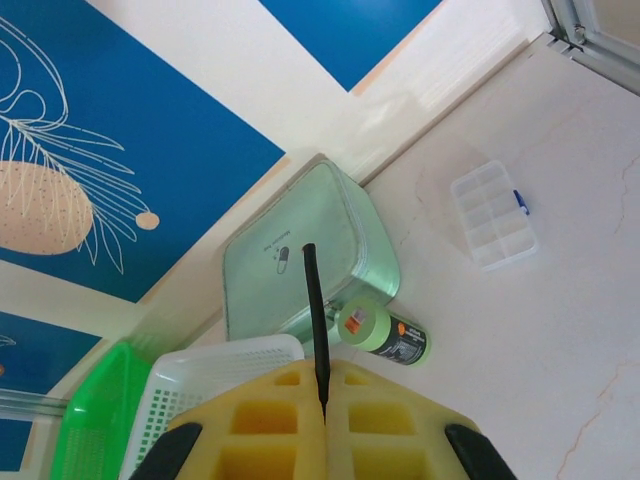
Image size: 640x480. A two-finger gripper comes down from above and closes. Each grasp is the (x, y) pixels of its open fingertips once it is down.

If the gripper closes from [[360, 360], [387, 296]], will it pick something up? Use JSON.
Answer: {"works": true}

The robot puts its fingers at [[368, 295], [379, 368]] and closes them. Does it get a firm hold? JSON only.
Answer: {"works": true}

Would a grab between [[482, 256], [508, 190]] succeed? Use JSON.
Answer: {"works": false, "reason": "too_narrow"}

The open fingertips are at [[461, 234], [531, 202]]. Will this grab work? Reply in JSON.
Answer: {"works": true}

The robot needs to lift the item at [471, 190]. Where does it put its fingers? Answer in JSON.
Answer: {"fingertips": [[457, 231], [533, 196]]}

